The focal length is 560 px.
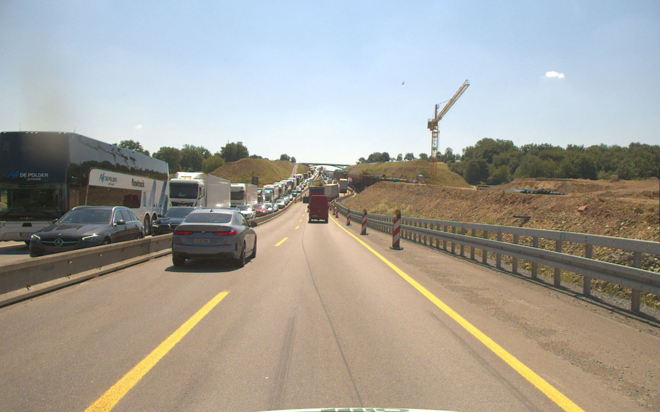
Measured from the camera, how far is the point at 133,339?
20.7 feet

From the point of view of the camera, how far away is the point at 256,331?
22.6 feet

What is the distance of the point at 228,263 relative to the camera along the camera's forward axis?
42.1ft

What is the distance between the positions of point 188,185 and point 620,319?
122ft

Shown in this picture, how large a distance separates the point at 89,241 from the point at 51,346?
897cm

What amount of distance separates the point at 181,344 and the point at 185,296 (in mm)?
3513

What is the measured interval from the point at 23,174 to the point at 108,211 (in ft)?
16.9

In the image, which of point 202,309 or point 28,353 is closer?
point 28,353

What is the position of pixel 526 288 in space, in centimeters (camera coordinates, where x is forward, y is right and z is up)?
(1135, 391, -168)

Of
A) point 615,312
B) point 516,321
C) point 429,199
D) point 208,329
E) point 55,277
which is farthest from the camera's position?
point 429,199

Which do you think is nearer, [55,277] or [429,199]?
[55,277]

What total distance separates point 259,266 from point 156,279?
3.43 meters

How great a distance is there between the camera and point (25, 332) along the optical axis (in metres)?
6.69

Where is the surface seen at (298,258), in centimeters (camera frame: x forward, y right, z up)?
(1731, -114, -166)

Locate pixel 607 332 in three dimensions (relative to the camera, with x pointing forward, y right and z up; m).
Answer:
(7.23, 3.54, -1.62)

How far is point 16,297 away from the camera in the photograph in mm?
8432

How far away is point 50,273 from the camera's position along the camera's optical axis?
9.67m

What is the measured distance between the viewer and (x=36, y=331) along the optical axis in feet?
22.1

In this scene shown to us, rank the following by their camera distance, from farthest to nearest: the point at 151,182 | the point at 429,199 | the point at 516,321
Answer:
1. the point at 429,199
2. the point at 151,182
3. the point at 516,321

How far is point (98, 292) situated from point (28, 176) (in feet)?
36.4

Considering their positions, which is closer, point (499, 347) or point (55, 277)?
point (499, 347)

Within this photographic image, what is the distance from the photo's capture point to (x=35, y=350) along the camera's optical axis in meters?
5.86

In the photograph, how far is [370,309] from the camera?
863 centimetres
